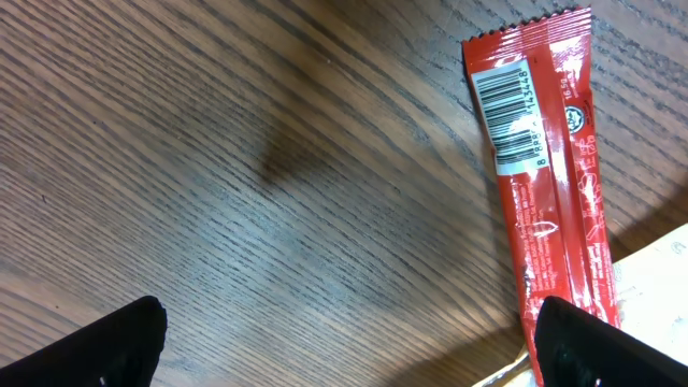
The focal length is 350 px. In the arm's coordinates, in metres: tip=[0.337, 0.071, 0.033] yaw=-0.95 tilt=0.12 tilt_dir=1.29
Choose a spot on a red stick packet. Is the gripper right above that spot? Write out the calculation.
Red stick packet: at (529, 59)
Spot straight below the gripper: (351, 244)
Offset right in the image ~ 0.050 m
Offset up in the image ~ 0.067 m
Image right, in the arm's axes = (cos(yaw), sin(yaw)) = (cos(-0.95), sin(-0.95)) = (0.582, -0.813)
Image up, in the arm's axes = (-sin(yaw), cos(yaw)) = (0.813, 0.582)
Move = offset right * image right + offset up * image up = 0.050 * (0.582, -0.813) + 0.067 * (0.813, 0.582) = (0.084, -0.002) m
Target = tip + move = (0.337, 0.071) + (0.084, -0.002) = (0.421, 0.069) m
Length of the move = sqrt(0.084**2 + (-0.002)**2) = 0.084 m
Lined up (within 0.02 m)? 0.084 >= 0.02, so no
